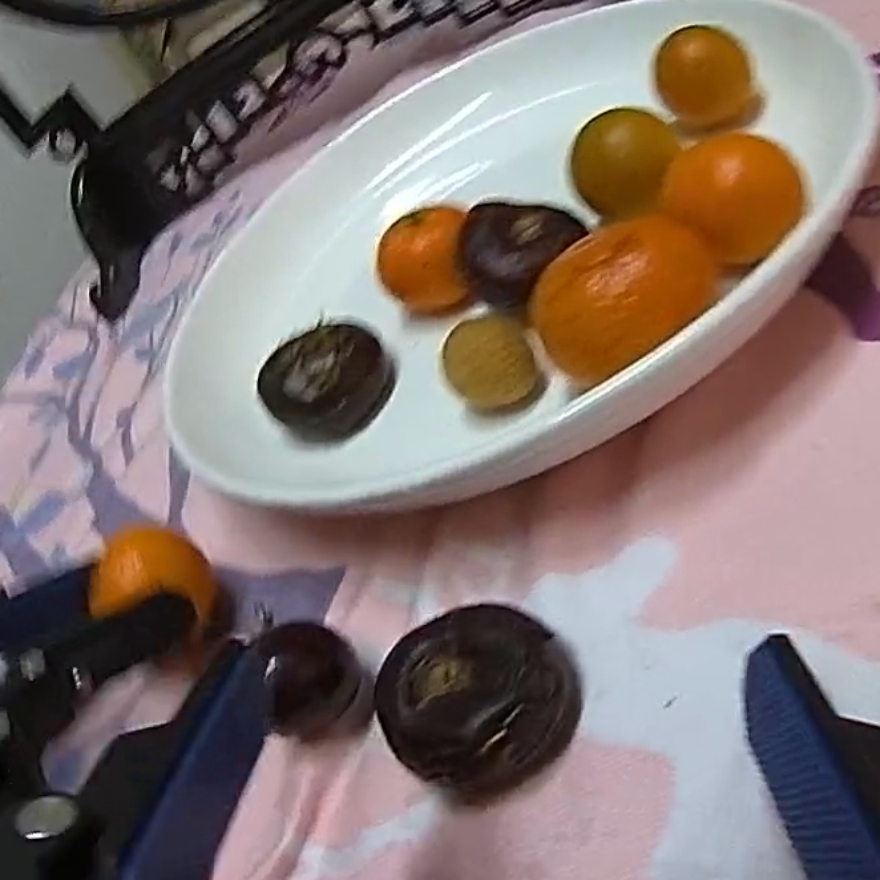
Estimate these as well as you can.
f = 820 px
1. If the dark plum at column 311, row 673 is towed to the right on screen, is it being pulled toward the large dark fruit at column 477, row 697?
yes
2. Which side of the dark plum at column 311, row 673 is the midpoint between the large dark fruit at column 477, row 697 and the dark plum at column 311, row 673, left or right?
right
